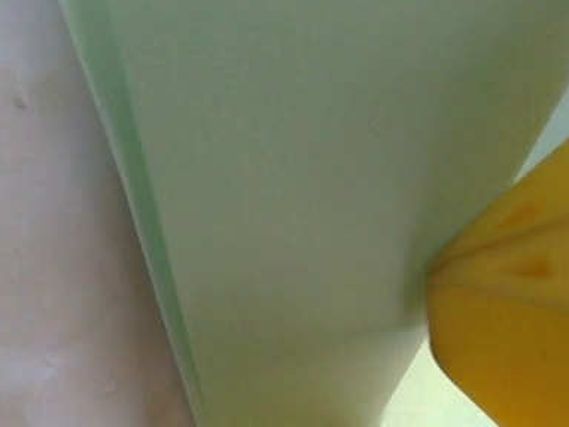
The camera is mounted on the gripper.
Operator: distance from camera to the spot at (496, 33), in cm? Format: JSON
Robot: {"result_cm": 7.8}
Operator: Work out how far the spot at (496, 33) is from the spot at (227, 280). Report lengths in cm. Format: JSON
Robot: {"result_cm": 4.8}
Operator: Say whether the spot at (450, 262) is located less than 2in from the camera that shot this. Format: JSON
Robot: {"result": false}
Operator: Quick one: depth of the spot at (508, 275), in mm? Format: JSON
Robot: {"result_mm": 61}
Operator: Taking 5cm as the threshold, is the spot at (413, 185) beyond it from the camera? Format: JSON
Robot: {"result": true}
